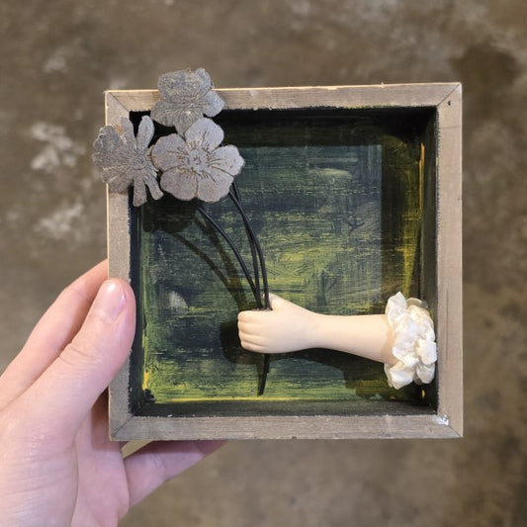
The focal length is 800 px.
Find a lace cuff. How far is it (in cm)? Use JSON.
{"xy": [410, 342], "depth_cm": 28.4}
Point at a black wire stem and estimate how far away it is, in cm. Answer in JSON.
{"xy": [264, 275], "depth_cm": 29.4}
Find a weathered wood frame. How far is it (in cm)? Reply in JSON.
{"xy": [438, 291], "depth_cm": 28.4}
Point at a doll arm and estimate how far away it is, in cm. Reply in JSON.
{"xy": [351, 336], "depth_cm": 29.3}
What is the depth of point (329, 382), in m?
0.31
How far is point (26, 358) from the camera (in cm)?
32.3
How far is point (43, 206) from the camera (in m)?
0.40
